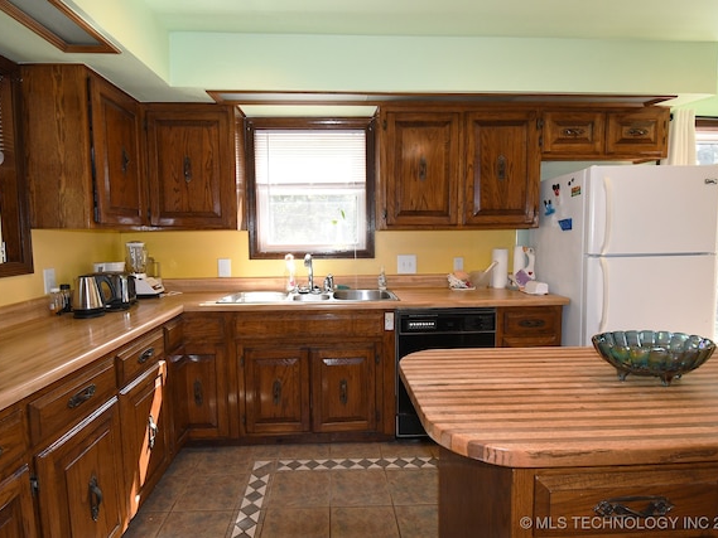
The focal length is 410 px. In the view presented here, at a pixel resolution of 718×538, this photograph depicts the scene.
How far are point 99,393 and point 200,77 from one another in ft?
5.60

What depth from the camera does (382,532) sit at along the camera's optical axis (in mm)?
1801

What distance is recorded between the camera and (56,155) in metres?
1.91

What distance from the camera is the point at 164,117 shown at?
2.46 metres

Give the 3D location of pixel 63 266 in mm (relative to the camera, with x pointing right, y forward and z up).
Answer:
(-1639, 2229, 14)

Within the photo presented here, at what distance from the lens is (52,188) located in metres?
1.92

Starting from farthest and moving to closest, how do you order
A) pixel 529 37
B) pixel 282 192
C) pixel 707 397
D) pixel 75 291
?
pixel 282 192, pixel 529 37, pixel 75 291, pixel 707 397

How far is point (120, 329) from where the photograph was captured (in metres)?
1.73

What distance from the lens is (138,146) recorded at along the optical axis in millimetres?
2405

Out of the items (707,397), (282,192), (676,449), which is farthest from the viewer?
(282,192)

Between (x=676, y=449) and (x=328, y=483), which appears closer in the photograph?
(x=676, y=449)

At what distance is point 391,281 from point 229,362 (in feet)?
4.11

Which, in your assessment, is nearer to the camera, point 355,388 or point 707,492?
point 707,492

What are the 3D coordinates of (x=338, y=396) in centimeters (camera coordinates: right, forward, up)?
(-12, 247, -77)

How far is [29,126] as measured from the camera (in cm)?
189

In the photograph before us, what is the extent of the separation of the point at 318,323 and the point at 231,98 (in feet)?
4.75

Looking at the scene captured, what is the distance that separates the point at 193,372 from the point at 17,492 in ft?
4.22

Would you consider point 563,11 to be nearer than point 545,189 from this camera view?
Yes

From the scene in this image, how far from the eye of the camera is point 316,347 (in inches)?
95.5

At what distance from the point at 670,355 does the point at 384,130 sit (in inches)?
76.6

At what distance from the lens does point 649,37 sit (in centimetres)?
247

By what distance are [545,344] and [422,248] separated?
1034 mm

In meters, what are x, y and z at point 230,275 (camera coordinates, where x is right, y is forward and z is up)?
(-0.93, 2.92, -0.05)
